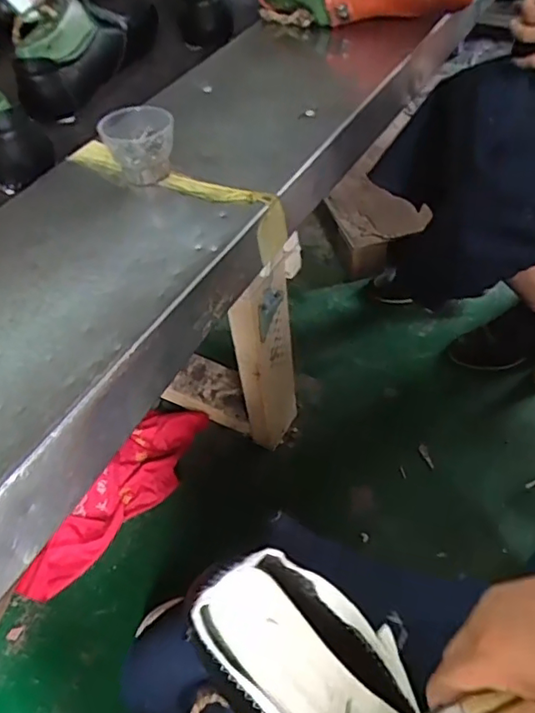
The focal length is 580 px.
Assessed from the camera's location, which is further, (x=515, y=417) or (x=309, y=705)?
(x=515, y=417)

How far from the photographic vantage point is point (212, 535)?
1100 millimetres

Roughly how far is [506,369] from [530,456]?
0.19 meters

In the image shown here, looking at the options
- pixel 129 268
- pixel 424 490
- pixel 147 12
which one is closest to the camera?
pixel 129 268

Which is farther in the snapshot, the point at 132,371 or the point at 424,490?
the point at 424,490

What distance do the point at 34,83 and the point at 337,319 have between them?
81.5 cm

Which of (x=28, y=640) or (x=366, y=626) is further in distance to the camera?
(x=28, y=640)

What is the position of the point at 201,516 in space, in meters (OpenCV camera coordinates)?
(-0.124, 0.301, 1.105)

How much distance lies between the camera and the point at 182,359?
44.4 centimetres

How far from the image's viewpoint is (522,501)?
1036 mm

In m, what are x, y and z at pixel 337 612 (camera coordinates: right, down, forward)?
(0.051, 0.185, 0.422)

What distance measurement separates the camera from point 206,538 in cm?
109.7

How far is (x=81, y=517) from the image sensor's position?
3.525 ft

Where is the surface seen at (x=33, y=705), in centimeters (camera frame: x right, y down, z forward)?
(-35.5, 53.1, 90.7)

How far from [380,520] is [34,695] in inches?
24.75

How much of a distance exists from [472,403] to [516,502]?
0.730 ft

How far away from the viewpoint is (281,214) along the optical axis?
0.52 meters

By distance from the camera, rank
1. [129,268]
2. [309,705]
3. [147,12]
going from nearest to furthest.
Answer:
[309,705], [129,268], [147,12]

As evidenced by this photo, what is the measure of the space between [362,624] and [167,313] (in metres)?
0.26

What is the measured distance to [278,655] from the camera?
1.276 feet

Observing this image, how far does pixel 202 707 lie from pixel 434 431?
78.6 centimetres

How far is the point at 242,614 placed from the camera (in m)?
0.40

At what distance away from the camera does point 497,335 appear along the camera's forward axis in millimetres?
1206
